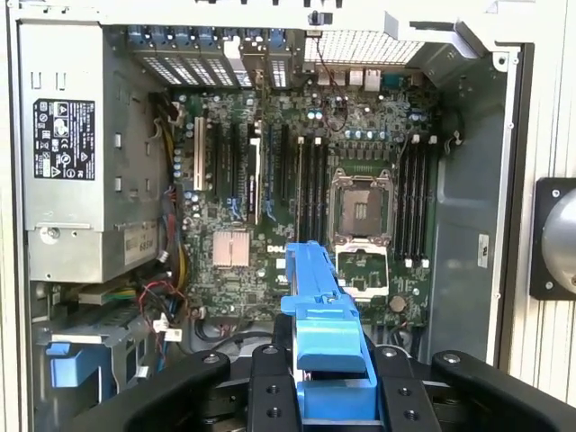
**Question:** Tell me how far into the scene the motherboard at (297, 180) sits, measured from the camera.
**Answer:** 0.440 metres

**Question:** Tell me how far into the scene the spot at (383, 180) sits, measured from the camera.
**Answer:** 0.441 metres

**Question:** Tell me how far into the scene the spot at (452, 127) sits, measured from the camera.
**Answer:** 0.407 metres

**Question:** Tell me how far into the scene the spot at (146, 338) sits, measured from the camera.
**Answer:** 0.388 metres

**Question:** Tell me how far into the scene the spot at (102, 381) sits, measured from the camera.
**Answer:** 0.353 metres

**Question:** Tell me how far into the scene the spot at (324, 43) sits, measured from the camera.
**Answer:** 0.323 metres

